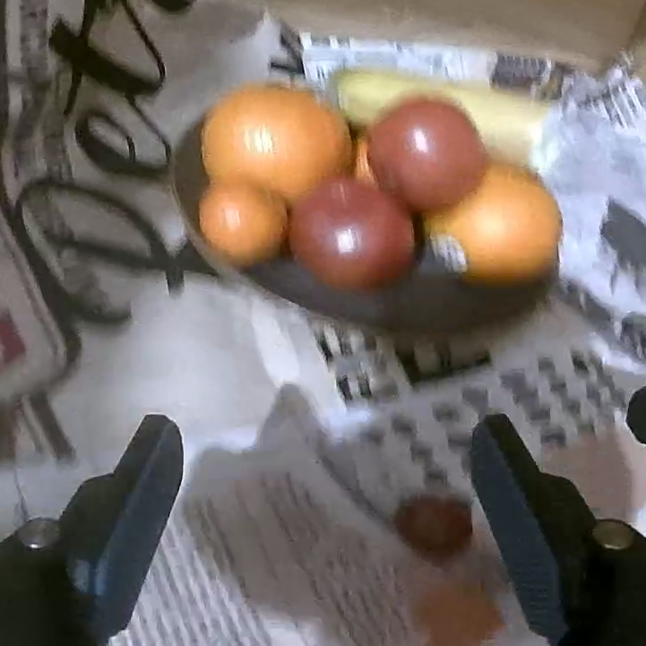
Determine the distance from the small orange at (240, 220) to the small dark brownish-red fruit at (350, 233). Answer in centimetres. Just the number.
4.0

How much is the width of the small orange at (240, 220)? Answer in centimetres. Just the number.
3.4

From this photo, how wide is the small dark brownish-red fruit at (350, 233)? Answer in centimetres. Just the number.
4.7

